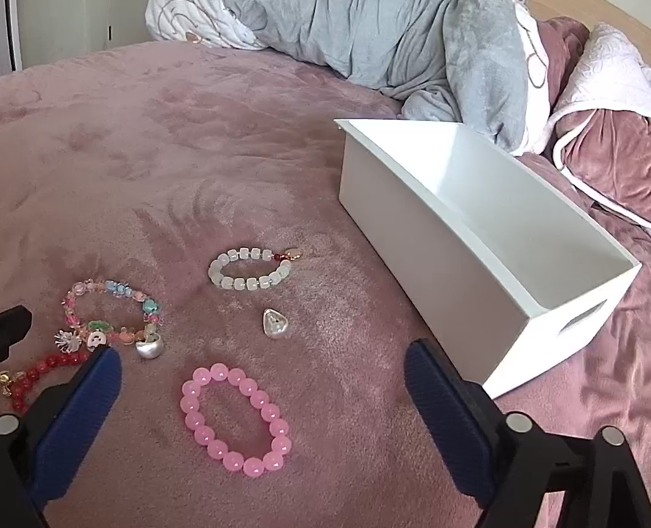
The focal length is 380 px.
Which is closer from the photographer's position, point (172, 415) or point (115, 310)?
point (172, 415)

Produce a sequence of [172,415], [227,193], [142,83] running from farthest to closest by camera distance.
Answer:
[142,83]
[227,193]
[172,415]

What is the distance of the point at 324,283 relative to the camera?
324 mm

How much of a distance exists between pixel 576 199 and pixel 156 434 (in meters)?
0.760

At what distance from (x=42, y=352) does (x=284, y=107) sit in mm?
578

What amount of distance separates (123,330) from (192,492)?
138 millimetres

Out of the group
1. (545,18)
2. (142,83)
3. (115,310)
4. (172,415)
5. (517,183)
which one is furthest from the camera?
(545,18)

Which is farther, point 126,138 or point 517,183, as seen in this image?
point 126,138

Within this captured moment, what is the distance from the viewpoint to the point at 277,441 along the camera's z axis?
0.211 m

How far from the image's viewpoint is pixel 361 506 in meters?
0.193

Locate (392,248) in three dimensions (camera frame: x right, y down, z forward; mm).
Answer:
(61, -14, 339)

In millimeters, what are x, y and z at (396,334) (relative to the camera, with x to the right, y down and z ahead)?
(59, 58, 304)

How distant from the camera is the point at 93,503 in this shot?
15.5 centimetres

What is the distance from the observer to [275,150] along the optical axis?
0.519 meters

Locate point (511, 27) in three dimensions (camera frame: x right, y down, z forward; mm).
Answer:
(366, -420, 539)

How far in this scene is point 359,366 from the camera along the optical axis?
269 mm

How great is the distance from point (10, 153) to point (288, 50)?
2.365 feet

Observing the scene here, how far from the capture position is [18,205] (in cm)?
31.1

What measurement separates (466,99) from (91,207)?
0.614 m

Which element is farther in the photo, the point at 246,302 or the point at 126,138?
the point at 126,138

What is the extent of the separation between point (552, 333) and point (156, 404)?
261mm

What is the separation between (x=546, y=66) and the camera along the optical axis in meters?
0.552

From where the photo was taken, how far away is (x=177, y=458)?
19.0cm
